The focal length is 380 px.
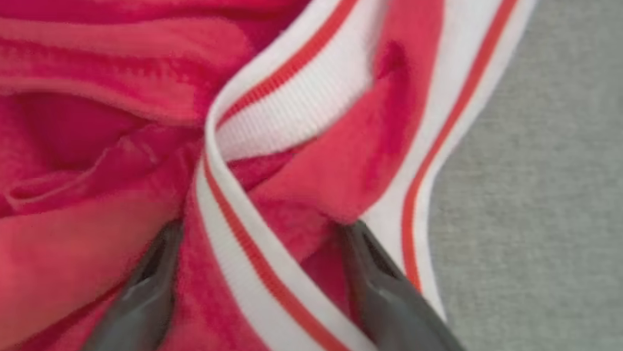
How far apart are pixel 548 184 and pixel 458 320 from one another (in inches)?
2.07

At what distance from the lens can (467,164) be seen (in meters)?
0.126

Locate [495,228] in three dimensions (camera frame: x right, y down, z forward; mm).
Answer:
(55, 16, 121)

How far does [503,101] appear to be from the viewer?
13.5 cm

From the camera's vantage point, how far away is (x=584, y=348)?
11.5 cm

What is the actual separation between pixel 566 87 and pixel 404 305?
10.9 centimetres

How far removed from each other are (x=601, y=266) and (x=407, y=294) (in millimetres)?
81

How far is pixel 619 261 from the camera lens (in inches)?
4.85

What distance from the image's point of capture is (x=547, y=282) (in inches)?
4.68

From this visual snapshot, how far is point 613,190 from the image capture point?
0.130m

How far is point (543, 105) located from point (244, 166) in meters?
0.105

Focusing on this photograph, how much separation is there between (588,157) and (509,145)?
0.085 ft

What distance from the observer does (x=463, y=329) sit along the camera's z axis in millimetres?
112

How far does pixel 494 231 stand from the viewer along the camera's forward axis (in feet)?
0.397

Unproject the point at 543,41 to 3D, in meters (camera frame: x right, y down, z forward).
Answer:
(0.082, -0.048, 0.144)

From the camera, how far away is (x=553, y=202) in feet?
0.413

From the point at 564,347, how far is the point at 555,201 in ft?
0.140

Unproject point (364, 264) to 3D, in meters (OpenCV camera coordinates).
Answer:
(0.011, 0.020, 0.087)
